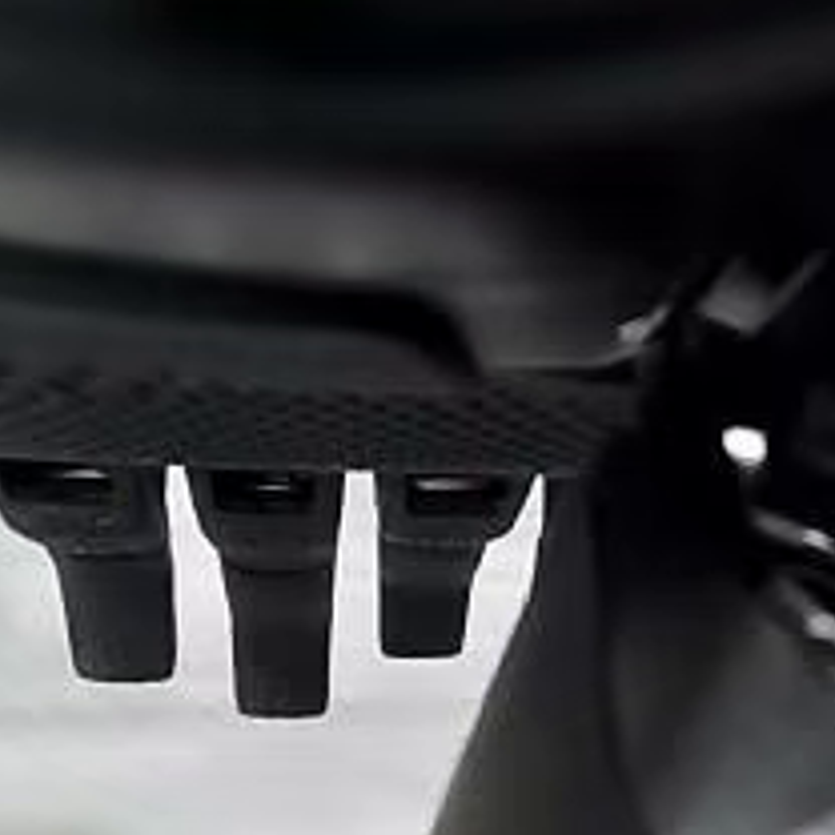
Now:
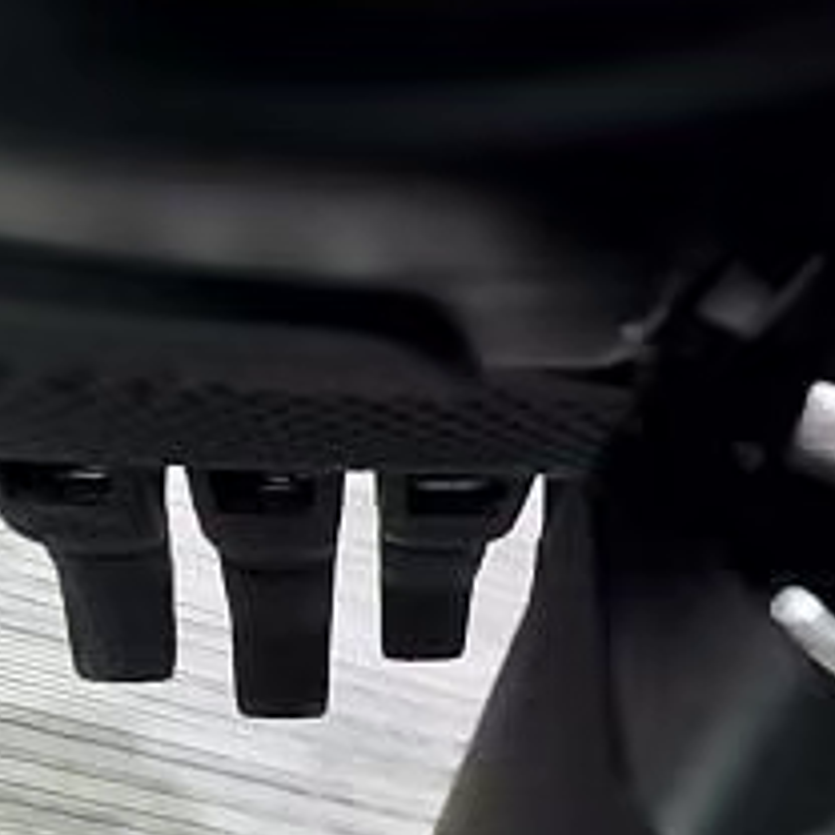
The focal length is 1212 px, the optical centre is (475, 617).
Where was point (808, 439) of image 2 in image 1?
moved
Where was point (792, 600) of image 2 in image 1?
moved
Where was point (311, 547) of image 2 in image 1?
on the gripper
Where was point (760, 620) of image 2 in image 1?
on the gripper
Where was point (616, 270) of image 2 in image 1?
on the gripper
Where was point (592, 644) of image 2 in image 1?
on the gripper
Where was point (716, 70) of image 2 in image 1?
on the gripper
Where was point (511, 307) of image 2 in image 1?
on the gripper
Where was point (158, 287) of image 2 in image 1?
on the gripper
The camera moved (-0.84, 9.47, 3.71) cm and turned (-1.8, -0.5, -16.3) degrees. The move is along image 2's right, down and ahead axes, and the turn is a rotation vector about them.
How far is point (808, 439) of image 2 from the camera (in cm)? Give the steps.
Same point in image 1: it moved, so can't triangulate
Depth by eye ≈ 6.9 cm
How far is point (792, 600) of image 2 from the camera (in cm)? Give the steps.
Same point in image 1: it moved, so can't triangulate
Depth by eye ≈ 6.9 cm
